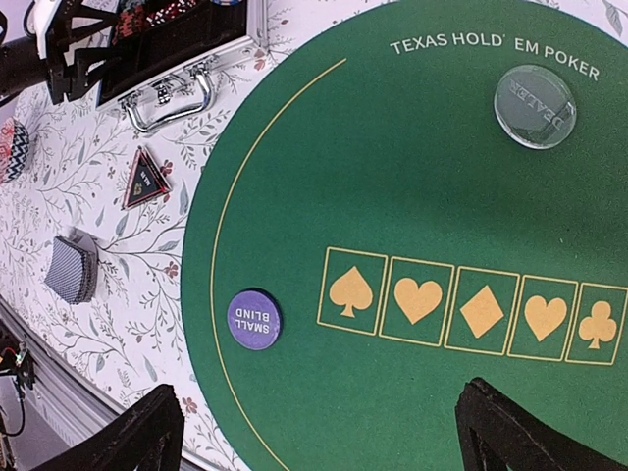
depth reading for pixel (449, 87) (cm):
20.7
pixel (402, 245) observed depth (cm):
21.6
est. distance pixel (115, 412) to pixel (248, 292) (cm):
27.1
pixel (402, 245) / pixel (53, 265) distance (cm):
40.2
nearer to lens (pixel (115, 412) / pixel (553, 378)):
pixel (553, 378)
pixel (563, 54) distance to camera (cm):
17.7
